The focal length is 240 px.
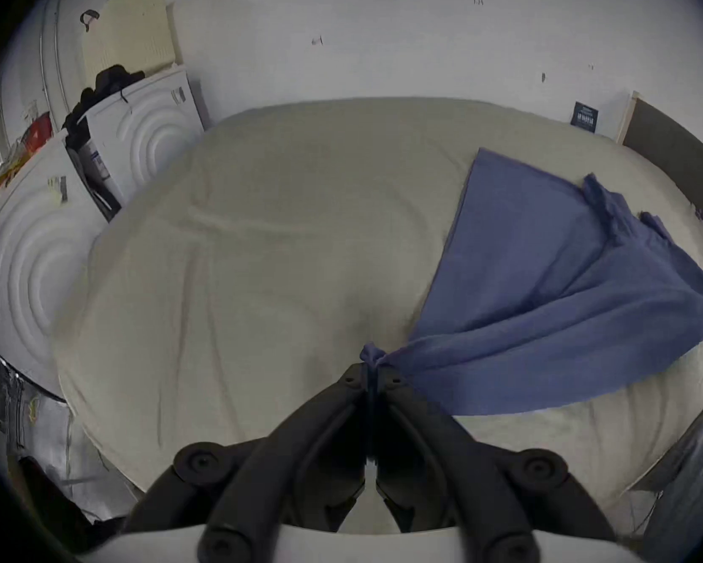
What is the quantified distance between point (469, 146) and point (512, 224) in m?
0.247

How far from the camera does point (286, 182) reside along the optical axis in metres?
0.349

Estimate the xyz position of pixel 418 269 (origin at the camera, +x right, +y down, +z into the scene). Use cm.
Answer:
(6.5, -1.1, 22.4)

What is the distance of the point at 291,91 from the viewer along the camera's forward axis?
818 mm

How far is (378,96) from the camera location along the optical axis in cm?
80.3

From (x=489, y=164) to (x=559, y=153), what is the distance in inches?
12.08

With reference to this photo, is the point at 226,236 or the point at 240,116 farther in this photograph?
the point at 240,116

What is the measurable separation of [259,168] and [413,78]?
0.803 metres

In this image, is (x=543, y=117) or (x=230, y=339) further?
(x=543, y=117)

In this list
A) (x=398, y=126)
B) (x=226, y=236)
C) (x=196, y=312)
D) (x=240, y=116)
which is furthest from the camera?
(x=240, y=116)

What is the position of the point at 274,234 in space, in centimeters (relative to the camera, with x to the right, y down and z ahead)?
(-9.5, -5.6, 27.9)

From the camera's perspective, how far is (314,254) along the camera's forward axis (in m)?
0.252

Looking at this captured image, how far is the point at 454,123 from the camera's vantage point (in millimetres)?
476

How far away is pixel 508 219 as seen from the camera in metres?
0.239

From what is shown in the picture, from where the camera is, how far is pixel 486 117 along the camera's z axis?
0.526 m

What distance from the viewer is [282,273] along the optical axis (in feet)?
0.794

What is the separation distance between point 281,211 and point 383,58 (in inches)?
34.94

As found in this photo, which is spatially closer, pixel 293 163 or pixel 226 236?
pixel 226 236

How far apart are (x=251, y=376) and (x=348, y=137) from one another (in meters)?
0.464

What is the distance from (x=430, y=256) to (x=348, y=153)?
268 millimetres

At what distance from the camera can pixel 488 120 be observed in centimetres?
50.9

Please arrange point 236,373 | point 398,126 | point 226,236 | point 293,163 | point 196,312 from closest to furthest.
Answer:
point 236,373
point 196,312
point 226,236
point 293,163
point 398,126

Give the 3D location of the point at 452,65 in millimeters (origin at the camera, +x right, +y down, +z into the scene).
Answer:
(382, -860, 629)
